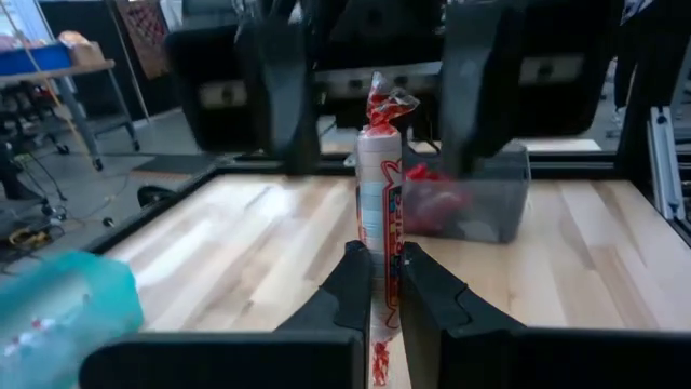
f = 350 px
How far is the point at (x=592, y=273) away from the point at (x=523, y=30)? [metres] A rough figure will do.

0.32 m

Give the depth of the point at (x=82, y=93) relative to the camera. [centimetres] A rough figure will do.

395 cm

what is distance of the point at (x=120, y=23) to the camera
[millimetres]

4713 mm

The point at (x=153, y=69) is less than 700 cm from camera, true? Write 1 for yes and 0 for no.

1

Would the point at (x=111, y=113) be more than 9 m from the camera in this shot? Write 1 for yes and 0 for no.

0

